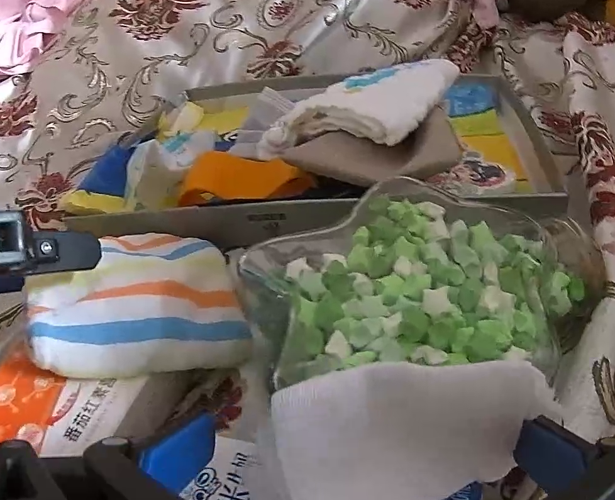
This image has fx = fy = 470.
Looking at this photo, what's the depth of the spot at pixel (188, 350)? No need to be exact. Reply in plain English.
The spot at pixel (188, 350) appears at a camera distance of 8 in.
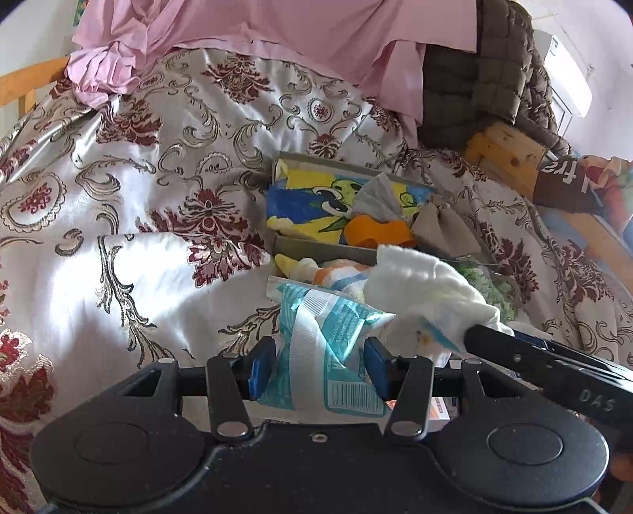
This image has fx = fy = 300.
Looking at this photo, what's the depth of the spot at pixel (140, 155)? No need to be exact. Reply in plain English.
The spot at pixel (140, 155) appears at a camera distance of 14 in.
